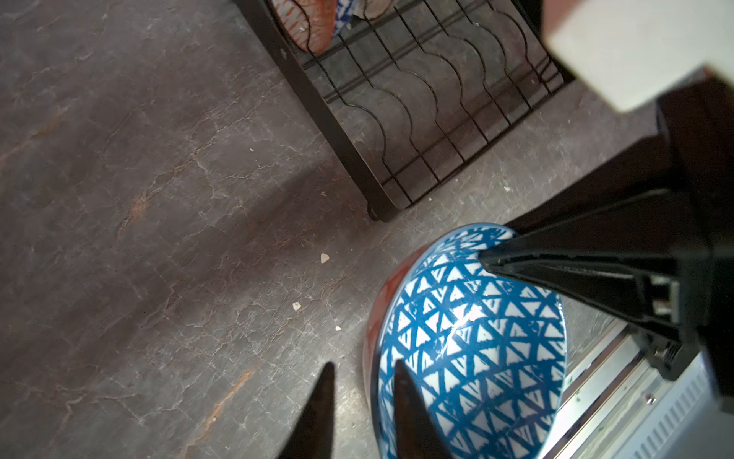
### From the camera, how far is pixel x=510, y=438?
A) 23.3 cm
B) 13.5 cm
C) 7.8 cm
B)

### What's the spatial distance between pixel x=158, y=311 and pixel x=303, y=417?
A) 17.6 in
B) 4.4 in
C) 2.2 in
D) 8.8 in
D)

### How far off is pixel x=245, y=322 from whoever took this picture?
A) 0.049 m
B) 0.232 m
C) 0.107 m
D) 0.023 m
B)

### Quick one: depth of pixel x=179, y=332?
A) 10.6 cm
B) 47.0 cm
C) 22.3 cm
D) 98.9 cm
C)

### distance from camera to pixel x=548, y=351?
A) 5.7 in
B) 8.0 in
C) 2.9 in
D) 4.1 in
A)

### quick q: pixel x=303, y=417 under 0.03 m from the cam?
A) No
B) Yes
A)

